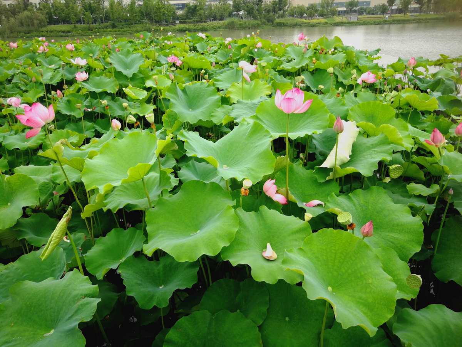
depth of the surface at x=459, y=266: 1.77m.
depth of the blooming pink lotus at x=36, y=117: 1.96m.
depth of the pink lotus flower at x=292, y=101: 1.86m.
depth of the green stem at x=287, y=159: 1.85m.
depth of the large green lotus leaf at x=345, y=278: 1.45m.
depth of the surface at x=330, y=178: 2.06m.
